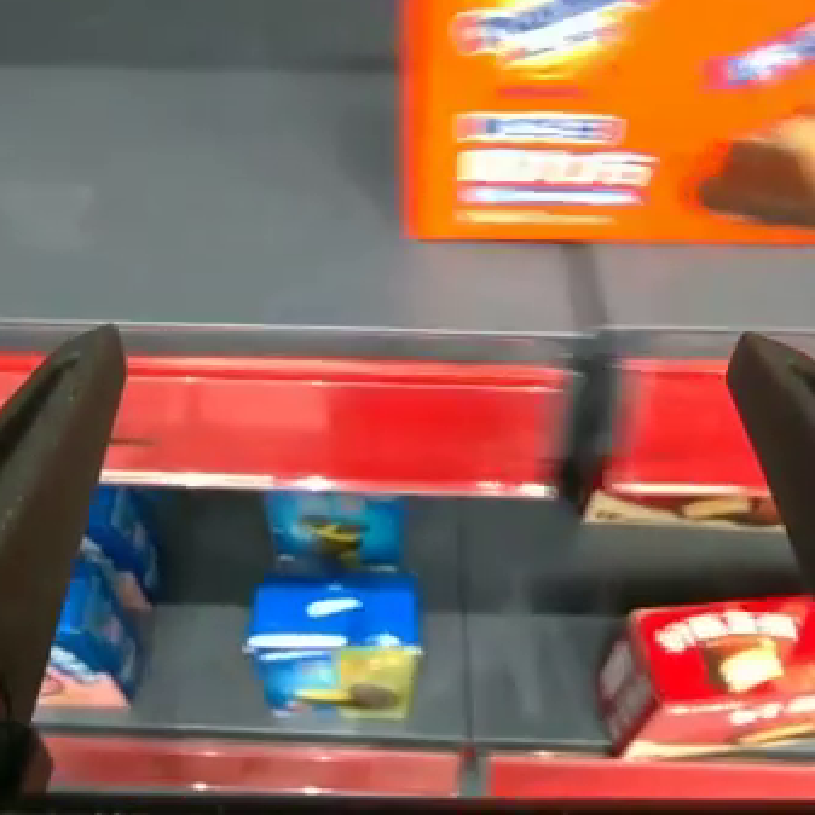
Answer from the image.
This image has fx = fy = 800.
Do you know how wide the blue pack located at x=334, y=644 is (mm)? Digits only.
103

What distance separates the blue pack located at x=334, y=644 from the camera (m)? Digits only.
0.470

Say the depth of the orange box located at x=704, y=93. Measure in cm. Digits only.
20.2

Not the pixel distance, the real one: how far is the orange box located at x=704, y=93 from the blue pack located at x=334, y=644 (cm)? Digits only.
37.0

